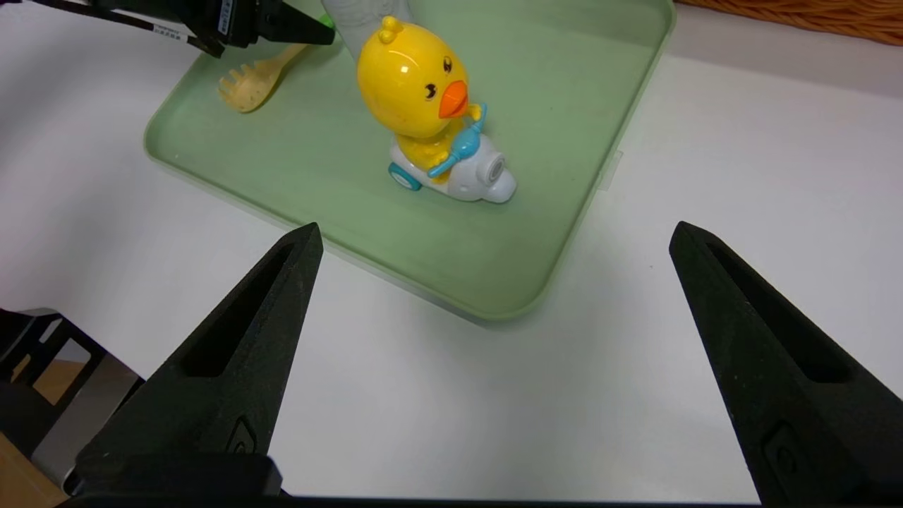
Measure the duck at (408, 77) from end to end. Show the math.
Physical size ~ 6.8 cm
Endpoints: (373, 33), (454, 136)
Apparent size = sqrt((454 - 373)**2 + (136 - 33)**2) = 131 px
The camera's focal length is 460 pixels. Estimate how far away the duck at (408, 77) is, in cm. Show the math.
Distance from the camera = focal length * physical size / apparent size = 460 * 6.8 / 131 = 23.9 cm
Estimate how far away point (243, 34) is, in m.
0.31
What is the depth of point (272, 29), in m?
0.32
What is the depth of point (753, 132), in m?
0.28
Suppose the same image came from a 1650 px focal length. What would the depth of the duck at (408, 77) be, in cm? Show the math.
Distance from the camera = focal length * physical size / apparent size = 1650 * 6.8 / 131 = 85.6 cm
